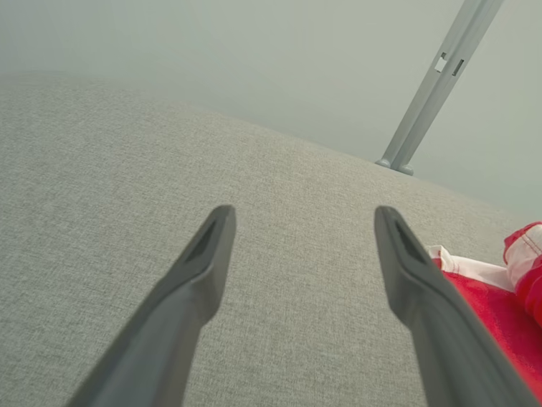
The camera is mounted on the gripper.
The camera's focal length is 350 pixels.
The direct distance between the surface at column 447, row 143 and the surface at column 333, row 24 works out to 36.4cm.
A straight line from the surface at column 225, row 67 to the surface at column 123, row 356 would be 69.8cm long.
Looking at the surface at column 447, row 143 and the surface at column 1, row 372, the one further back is the surface at column 447, row 143.
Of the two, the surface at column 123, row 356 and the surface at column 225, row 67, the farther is the surface at column 225, row 67.
